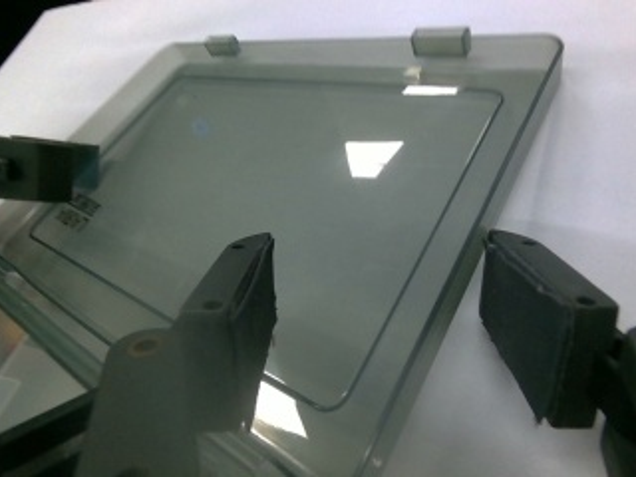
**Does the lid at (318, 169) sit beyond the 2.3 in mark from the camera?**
yes

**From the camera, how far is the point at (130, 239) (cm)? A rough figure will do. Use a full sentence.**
The z-distance from the camera to the point at (130, 239) is 18 cm.

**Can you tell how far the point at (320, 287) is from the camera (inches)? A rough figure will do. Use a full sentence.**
From where the picture was taken, the point at (320, 287) is about 4 in away.

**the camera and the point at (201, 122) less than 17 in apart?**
yes

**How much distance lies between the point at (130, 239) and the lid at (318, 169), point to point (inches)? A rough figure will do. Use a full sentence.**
distance from the point at (130, 239) to the lid at (318, 169) is roughly 3 in

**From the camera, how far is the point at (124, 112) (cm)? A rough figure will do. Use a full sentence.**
The depth of the point at (124, 112) is 24 cm.

